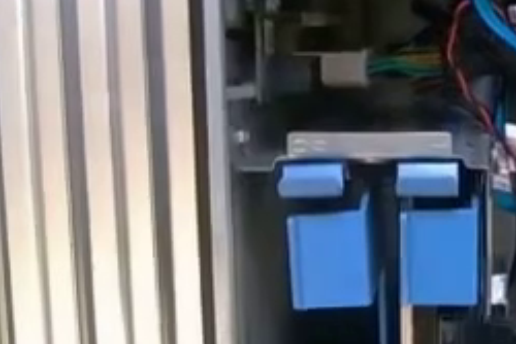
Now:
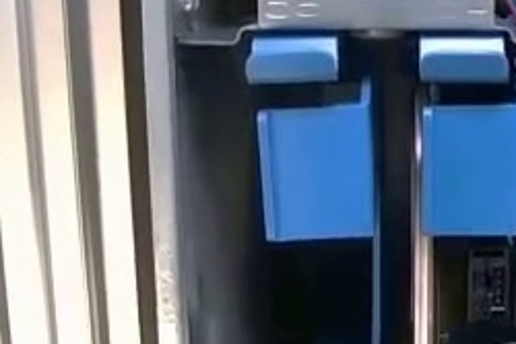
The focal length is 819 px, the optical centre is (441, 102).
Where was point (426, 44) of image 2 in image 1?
[402, 169]
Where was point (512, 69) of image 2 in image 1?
[464, 185]
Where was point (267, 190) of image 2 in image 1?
[293, 272]
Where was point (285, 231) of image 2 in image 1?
[307, 302]
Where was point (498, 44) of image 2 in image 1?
[453, 168]
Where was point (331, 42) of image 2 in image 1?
[337, 168]
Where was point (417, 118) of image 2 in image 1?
[400, 219]
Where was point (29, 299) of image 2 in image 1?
out of view
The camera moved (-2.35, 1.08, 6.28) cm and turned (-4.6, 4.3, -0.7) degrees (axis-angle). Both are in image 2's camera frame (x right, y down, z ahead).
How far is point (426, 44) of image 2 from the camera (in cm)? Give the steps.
Same point in image 1: (402, 169)
Lens distortion: small
With the camera's turn undone = (402, 169) rotated by (4.6, -4.3, 0.7) degrees = (340, 102)
Parallax in x = 340 − 426 = -86 px
Pixels from centre = 340 − 441 = -101 px
Depth = (focal length × move right − pixels from centre × move ahead) ÷ parallax = (819 × (-2.35) − (-101) × 6.28) ÷ (-86) = (-1924.65 − (-634.28)) ÷ (-86) = -1290.37 ÷ (-86) = 15.0 cm
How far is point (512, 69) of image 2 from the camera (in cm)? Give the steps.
Same point in image 1: (464, 185)
Lens distortion: small
With the camera's turn undone = (464, 185) rotated by (4.6, -4.3, 0.7) degrees = (402, 119)
Parallax in x = 402 − 512 = -110 px
Pixels from centre = 402 − 441 = -39 px
Depth = (focal length × move right − pixels from centre × move ahead) ÷ parallax = (819 × (-2.35) − (-39) × 6.28) ÷ (-110) = (-1924.65 − (-244.92)) ÷ (-110) = -1679.73 ÷ (-110) = 15.3 cm
